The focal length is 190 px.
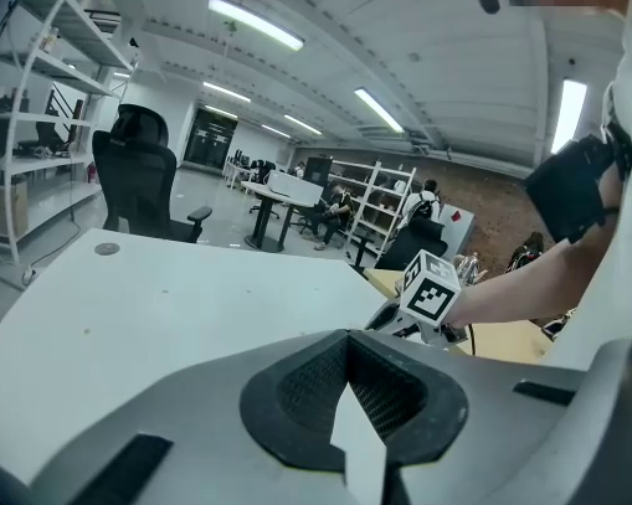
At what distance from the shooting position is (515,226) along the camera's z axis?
2.079 m

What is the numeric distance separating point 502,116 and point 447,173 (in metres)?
1.683

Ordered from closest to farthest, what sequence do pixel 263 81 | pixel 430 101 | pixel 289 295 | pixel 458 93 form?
pixel 289 295, pixel 458 93, pixel 430 101, pixel 263 81

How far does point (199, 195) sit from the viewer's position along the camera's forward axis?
3785mm

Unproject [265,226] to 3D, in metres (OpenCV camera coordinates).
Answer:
(-0.637, -0.320, 2.323)

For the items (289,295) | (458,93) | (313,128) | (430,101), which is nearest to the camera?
(289,295)

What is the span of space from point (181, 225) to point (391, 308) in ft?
4.359

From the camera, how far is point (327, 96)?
3.211m

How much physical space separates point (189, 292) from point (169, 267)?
0.090 meters

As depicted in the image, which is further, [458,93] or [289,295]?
[458,93]

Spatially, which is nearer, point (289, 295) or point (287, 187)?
point (289, 295)

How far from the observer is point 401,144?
3522 millimetres

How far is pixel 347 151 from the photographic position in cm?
529.2

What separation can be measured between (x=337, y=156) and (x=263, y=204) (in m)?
4.139

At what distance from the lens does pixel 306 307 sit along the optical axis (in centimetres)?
39.9

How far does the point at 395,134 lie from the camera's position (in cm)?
335.2

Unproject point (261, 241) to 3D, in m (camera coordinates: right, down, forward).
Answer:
(-0.694, -0.138, 2.374)

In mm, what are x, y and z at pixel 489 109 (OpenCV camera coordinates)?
(2232, -1895, 1435)

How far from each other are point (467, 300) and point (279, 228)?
134.93 inches

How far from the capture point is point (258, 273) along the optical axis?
18.13 inches

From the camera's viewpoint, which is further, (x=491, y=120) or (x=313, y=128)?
(x=313, y=128)

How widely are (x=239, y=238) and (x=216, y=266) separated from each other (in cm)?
226.7

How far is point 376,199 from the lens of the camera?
13.268 ft
